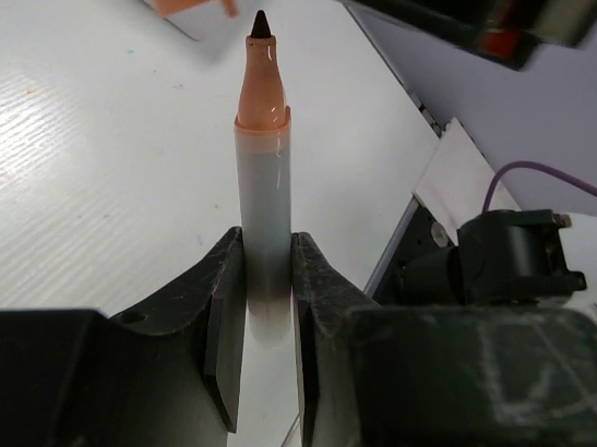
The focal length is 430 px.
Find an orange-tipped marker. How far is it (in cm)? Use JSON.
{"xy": [263, 120], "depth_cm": 10.4}
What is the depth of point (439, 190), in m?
0.527
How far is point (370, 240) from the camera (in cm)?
42.2
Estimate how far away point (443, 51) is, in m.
0.576
